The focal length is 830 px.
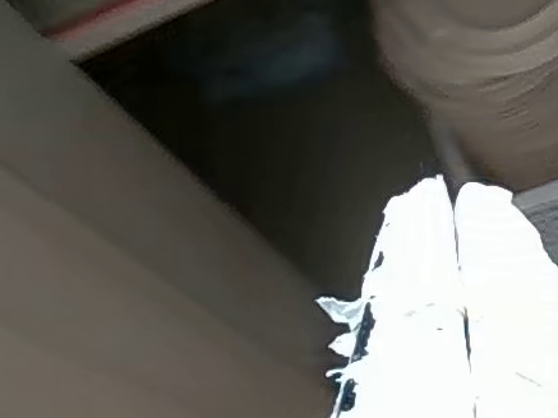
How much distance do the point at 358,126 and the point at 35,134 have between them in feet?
1.759

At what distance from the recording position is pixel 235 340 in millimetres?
466

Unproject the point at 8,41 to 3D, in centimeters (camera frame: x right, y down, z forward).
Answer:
(-11.3, -7.1, 37.6)

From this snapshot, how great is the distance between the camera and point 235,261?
1.673 feet

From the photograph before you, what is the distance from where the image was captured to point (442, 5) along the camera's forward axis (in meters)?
0.454

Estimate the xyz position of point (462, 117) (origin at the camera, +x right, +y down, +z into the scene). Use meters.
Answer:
(0.111, -0.054, 0.490)

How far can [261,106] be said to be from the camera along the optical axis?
3.067ft

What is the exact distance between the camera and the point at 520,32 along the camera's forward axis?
1.387 feet

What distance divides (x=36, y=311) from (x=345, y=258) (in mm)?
523

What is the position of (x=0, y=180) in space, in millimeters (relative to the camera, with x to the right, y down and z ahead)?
(-102, -10, 327)

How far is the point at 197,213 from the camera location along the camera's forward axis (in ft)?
1.600

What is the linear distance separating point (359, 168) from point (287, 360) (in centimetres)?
35.6

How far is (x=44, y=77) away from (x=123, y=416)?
0.513 feet

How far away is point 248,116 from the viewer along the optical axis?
938 mm

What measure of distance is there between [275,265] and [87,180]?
20.8 centimetres

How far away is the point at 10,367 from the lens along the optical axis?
0.295m

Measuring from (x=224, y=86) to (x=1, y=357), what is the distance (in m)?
0.699

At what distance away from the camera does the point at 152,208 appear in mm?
438
